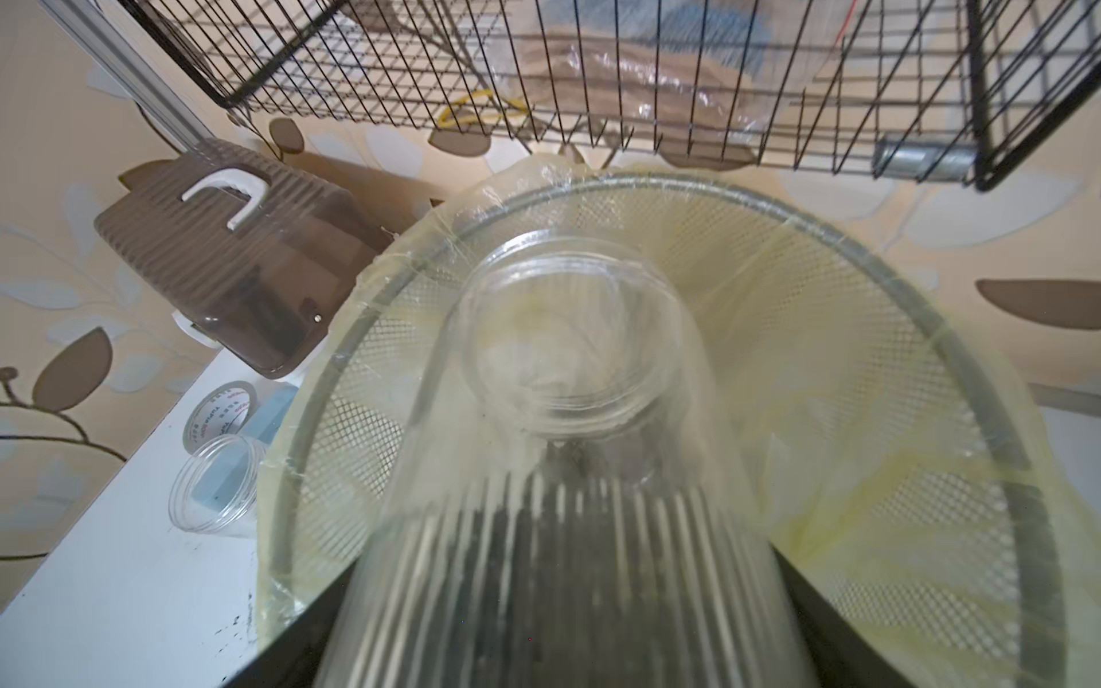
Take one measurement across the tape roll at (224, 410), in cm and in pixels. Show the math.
True span: about 10.2 cm
Opposite edges: (184, 429), (257, 397)
Span in pixels = sqrt((257 - 184)^2 + (429 - 397)^2) = 80 px
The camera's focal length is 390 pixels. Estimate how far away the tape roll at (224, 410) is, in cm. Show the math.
Depth = focal length * true span / span in pixels = 390 * 10.2 / 80 = 49.7 cm
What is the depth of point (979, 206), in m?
0.287
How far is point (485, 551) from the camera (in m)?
0.059
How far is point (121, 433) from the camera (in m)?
0.603
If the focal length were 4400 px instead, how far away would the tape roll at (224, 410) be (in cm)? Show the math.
Depth = focal length * true span / span in pixels = 4400 * 10.2 / 80 = 561.0 cm
